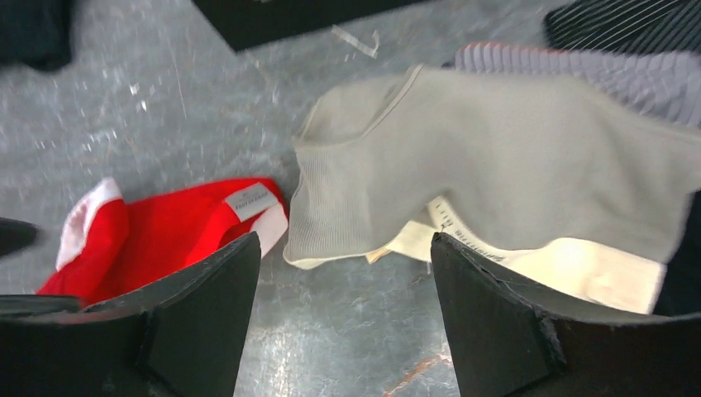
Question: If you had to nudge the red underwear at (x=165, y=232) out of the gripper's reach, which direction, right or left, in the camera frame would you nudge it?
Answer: left

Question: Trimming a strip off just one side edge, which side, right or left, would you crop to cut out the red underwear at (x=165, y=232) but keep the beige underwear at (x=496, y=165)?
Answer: left

